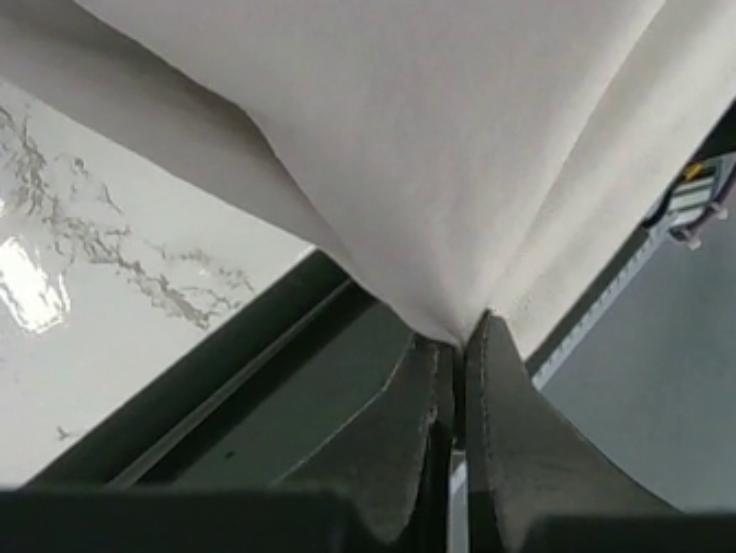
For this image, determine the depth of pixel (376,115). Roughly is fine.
16 centimetres
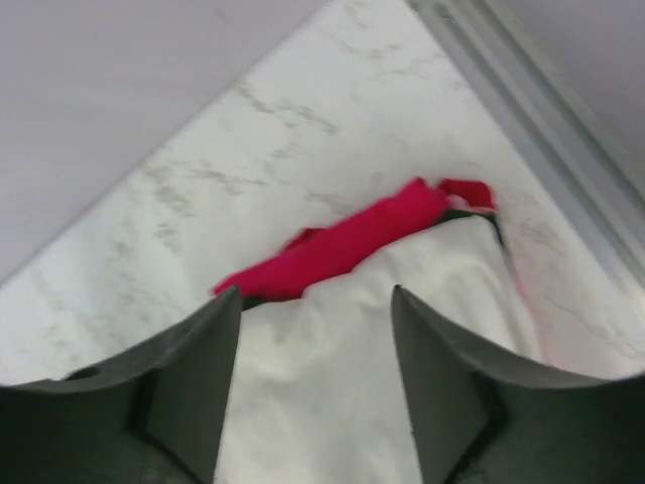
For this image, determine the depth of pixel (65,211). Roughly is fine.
53 centimetres
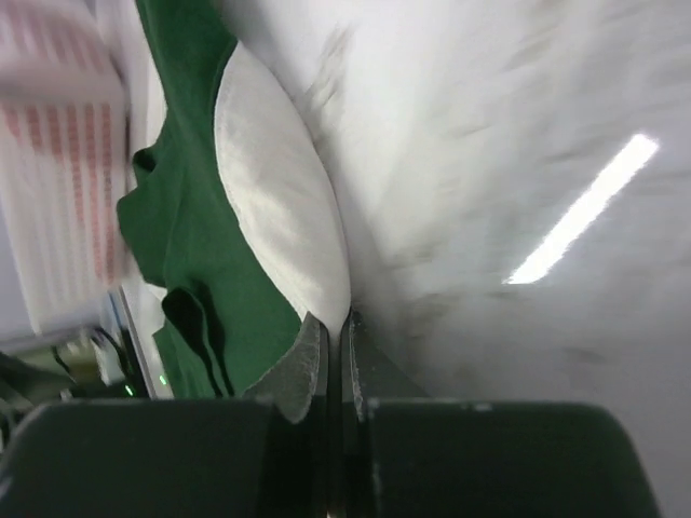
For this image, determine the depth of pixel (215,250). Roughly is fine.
24 centimetres
